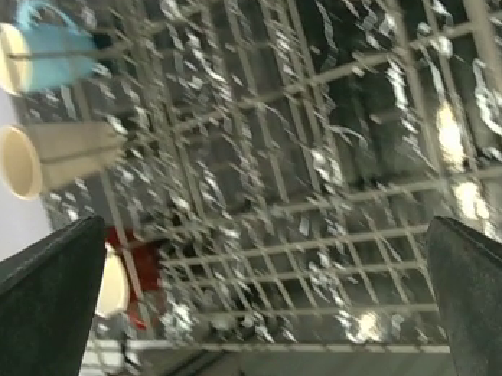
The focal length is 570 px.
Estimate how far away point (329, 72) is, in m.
0.527
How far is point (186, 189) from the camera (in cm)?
67.8
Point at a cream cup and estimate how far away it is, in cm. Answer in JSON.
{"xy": [56, 151], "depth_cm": 65.5}
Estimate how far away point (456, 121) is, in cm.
46.3
